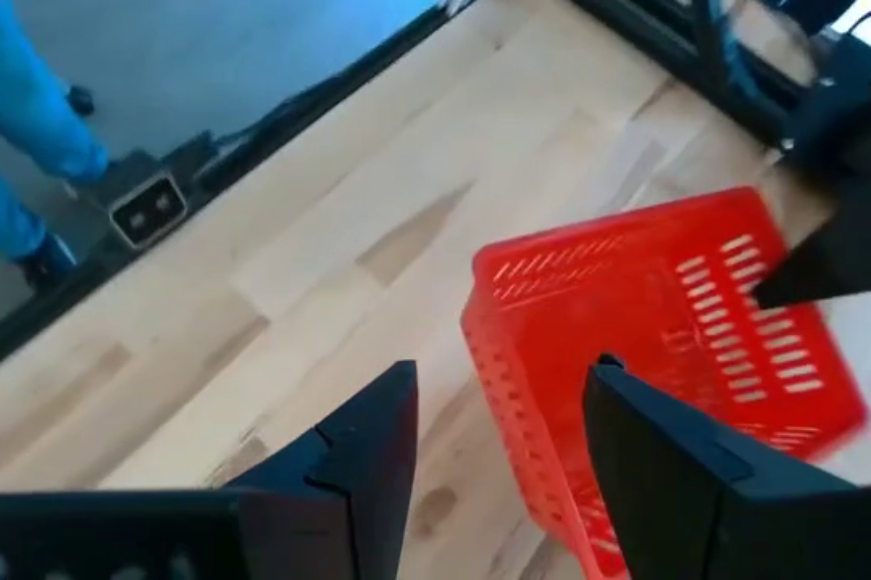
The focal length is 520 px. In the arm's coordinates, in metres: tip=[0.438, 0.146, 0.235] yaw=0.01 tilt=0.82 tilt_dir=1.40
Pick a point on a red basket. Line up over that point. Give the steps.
Red basket: pixel (657, 337)
Spot straight below the gripper: (397, 484)
Gap right in the picture ≈ 0.132 m
Gap up in the picture ≈ 0.073 m
Picture right, in the arm's axes = (cos(yaw), sin(yaw)) = (cos(0.01), sin(0.01)) = (1.000, 0.010)
Picture up, in the arm's axes = (-sin(yaw), cos(yaw)) = (-0.010, 1.000)
Move = gap right * picture right + gap up * picture up = 0.132 * (1.000, 0.010) + 0.073 * (-0.010, 1.000) = (0.131, 0.074) m
New position = tip + move = (0.438, 0.146) + (0.131, 0.074) = (0.569, 0.220) m
Length of the move = sqrt(0.131^2 + 0.074^2) = 0.150 m
Lined up already (within 0.02 m)? 0.150 >= 0.02, so no
